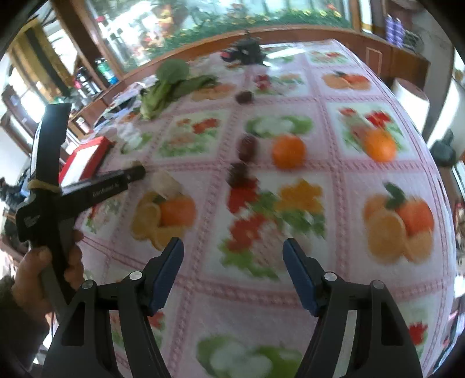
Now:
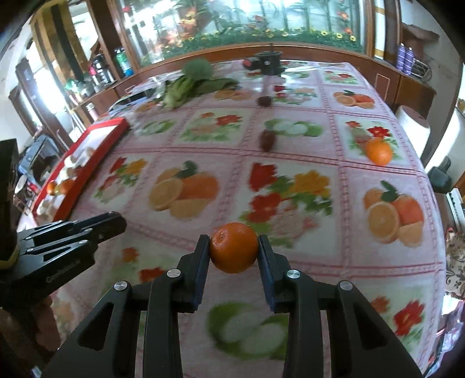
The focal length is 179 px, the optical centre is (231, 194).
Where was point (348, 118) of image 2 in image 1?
[340, 104]
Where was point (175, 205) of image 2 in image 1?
[154, 234]
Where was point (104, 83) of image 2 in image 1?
[91, 95]
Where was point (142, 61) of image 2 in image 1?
[125, 67]
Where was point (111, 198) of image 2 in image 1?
[100, 227]
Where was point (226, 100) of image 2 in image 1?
[204, 101]
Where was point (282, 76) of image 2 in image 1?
[264, 63]
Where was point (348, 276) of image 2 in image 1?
hidden
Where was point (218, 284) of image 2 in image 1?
[203, 317]
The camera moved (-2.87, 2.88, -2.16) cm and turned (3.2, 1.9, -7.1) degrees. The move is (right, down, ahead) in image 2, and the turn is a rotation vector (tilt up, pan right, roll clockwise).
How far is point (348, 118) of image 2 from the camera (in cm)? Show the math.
In image 1: (340, 104)
Lens distortion: too large to triangulate
Depth ≈ 22.1 cm
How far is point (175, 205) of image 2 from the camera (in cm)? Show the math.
In image 1: (154, 234)
Lens distortion: too large to triangulate
Depth ≈ 18.9 cm
